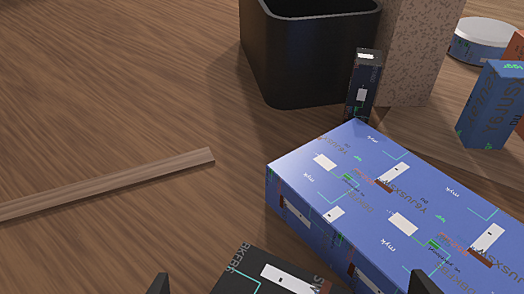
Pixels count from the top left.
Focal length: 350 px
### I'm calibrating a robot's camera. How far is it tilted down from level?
Approx. 42 deg

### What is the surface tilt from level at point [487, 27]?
Approx. 0 deg

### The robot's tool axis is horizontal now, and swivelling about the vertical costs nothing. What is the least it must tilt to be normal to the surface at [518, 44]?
Approx. 0 deg

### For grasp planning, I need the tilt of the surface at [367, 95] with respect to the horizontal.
Approx. 90 deg

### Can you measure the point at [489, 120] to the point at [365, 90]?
Approx. 11 cm

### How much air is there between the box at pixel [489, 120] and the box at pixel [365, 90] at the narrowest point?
Approx. 9 cm

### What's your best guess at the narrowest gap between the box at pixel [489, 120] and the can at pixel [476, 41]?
Approx. 13 cm

